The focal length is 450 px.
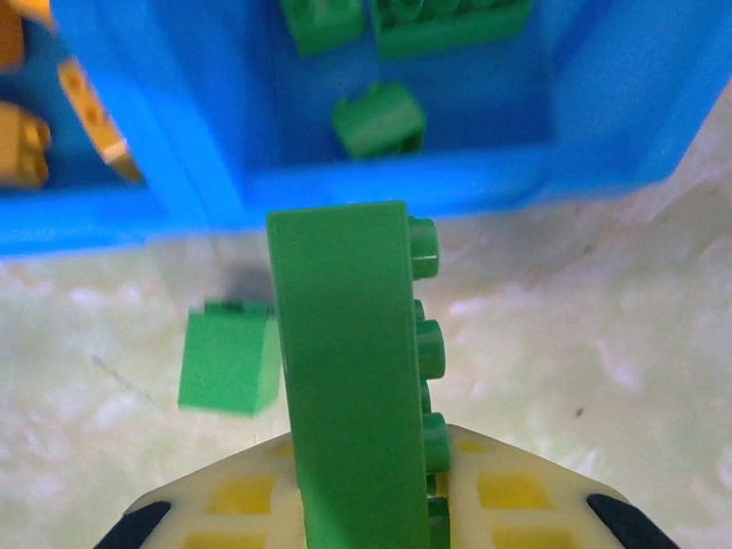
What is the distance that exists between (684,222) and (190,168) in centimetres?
20.5

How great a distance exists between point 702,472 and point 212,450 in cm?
21.6

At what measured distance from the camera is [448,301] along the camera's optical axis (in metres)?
0.20

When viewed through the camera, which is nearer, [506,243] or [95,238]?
[95,238]

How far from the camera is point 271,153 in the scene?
188 mm

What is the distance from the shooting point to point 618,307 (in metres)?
0.20

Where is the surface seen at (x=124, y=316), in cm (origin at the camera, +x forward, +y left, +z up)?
(20.7, 11.5, -1.9)

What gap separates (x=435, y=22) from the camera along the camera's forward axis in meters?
0.18

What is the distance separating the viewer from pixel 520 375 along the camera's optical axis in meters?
0.20

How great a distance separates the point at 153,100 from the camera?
0.11 metres

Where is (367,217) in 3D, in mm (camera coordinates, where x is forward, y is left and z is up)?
(62, 0, 8)

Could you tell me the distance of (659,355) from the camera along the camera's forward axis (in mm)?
194

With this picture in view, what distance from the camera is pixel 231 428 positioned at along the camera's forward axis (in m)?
0.20

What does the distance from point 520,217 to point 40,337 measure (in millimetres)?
231

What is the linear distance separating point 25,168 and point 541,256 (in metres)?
0.23

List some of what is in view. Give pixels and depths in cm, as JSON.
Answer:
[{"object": "long green brick", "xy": [349, 366], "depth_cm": 6.3}]

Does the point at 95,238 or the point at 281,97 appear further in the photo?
the point at 281,97

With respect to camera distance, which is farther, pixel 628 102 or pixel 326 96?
pixel 326 96
